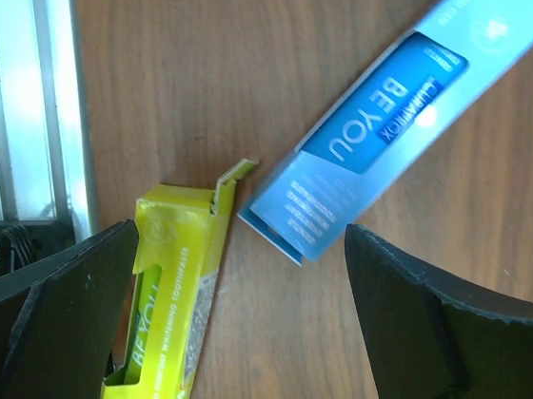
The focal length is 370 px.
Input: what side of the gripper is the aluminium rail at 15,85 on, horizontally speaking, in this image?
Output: left
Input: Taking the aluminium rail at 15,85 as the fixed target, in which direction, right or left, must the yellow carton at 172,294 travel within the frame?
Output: left
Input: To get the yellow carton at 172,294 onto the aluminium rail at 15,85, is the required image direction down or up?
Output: up
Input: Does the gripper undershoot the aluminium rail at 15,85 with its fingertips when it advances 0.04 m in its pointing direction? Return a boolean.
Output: true
